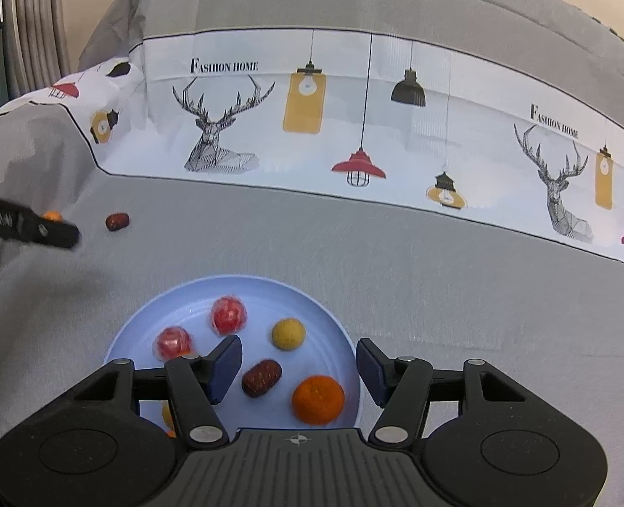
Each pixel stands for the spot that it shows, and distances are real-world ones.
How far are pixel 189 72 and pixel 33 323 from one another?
1.576 feet

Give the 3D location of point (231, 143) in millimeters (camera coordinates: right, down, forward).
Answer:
(-131, -183, 487)

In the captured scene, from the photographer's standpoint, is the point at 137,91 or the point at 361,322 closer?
the point at 361,322

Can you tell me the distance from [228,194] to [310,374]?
0.278 metres

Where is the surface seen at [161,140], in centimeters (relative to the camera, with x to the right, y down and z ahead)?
(-27.3, -21.1, 50.5)

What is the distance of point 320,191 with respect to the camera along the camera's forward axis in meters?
0.430

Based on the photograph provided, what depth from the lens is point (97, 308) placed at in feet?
0.854

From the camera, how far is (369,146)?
1.533ft

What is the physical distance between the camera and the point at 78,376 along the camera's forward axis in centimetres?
20.3

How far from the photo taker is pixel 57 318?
24.3 centimetres

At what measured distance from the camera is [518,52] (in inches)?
15.24

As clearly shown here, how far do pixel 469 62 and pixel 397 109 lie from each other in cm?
16.9

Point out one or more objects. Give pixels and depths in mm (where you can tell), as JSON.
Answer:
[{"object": "small orange fruit", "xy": [52, 216]}, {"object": "light blue plate", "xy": [235, 284], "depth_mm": 273}, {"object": "yellow ball fruit", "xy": [288, 334], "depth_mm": 242}, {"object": "dark red date", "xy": [261, 378], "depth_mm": 213}, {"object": "loose date", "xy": [117, 221], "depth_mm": 342}, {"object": "white printed cloth band", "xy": [345, 126]}]

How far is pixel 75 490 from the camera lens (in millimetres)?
29

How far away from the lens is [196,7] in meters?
0.421

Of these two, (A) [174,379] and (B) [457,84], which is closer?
(A) [174,379]

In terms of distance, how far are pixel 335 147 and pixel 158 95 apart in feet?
1.161

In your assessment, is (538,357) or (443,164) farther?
(443,164)
